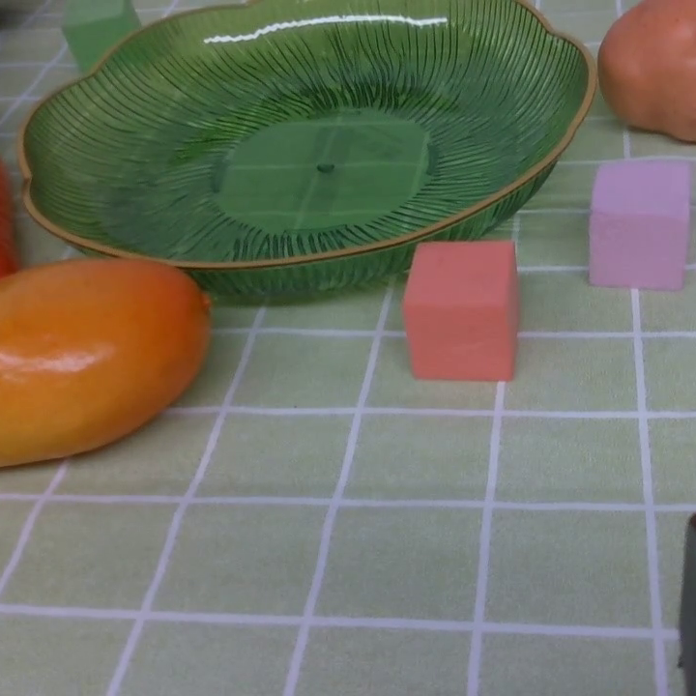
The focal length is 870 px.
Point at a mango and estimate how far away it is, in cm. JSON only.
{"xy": [18, 368], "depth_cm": 25.8}
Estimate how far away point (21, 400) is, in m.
0.259
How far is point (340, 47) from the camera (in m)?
0.461
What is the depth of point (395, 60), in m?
0.456
